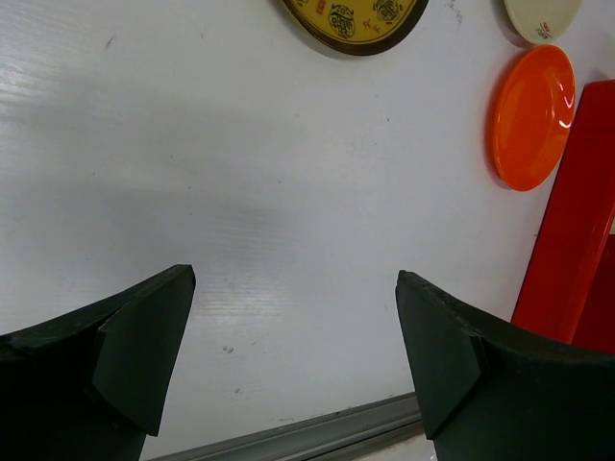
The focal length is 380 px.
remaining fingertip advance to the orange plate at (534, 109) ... 284 mm
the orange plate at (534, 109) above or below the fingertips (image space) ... above
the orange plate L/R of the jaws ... right
